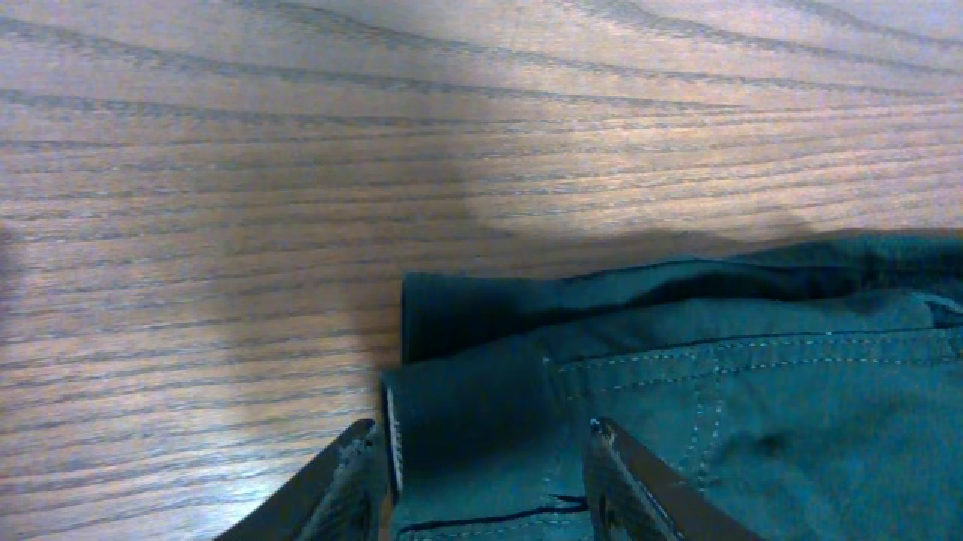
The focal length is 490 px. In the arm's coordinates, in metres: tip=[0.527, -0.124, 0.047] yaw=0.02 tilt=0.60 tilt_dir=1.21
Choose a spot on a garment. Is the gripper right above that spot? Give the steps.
Garment: at (768, 359)
Spot straight below the gripper: (455, 418)
Offset right in the picture: about 0.096 m
Offset up in the picture: about 0.013 m
Picture right, in the arm's axes = (cos(yaw), sin(yaw)) = (cos(0.02), sin(0.02)) = (1.000, 0.020)
Picture up, in the arm's axes = (-sin(yaw), cos(yaw)) = (-0.020, 1.000)
Move = offset right * picture right + offset up * picture up = 0.096 * (1.000, 0.020) + 0.013 * (-0.020, 1.000) = (0.096, 0.015) m
Goal = tip + move = (0.527, -0.124) + (0.096, 0.015) = (0.623, -0.109) m
Length of the move = sqrt(0.096^2 + 0.015^2) = 0.097 m
Lined up (within 0.02 m)? 0.097 >= 0.02, so no
